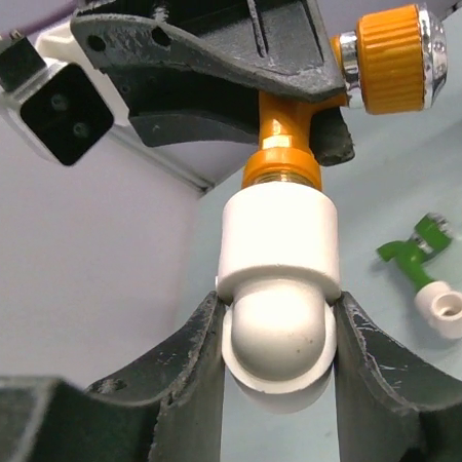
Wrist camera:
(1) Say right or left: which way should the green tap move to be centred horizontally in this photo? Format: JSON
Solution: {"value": "left"}
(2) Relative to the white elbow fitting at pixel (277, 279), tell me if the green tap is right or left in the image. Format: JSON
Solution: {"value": "right"}
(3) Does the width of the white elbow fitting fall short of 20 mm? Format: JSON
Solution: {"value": false}
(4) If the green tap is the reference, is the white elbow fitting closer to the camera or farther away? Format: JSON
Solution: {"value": "closer"}
